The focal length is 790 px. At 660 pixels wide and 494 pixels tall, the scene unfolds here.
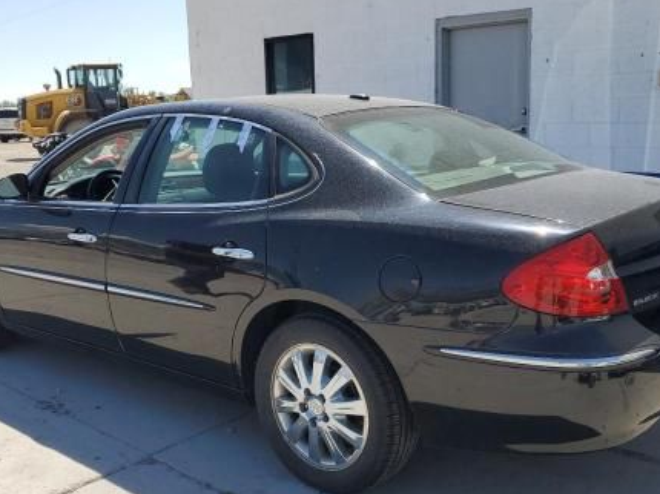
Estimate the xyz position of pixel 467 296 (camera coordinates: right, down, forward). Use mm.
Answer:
(463, 168, 2665)

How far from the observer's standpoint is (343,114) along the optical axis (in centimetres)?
353

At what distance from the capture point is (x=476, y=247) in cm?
268

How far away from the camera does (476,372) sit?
8.77 ft

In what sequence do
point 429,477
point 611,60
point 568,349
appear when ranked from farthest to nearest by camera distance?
1. point 611,60
2. point 429,477
3. point 568,349

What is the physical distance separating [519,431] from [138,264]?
1937 millimetres

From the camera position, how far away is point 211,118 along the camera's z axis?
12.2 ft

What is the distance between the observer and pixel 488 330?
8.64 feet

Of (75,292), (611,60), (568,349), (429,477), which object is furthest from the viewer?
(611,60)

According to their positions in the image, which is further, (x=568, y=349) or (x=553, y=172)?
(x=553, y=172)

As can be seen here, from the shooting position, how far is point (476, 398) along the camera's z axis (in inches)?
106

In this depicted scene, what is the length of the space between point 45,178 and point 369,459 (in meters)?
2.60

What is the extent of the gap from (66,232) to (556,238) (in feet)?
8.55

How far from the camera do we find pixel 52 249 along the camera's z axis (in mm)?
4216

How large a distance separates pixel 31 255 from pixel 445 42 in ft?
17.0

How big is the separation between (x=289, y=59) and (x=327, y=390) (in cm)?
737

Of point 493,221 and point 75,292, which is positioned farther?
point 75,292

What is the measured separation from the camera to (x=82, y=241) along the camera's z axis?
4024 mm

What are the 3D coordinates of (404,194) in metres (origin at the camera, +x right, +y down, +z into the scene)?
(0.28, -0.20, 2.98)

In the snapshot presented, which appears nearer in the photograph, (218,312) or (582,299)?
(582,299)

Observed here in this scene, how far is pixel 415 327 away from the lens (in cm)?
277

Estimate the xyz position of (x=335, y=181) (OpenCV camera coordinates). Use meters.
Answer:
(0.02, -0.26, 3.13)

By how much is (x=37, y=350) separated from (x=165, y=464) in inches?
77.0
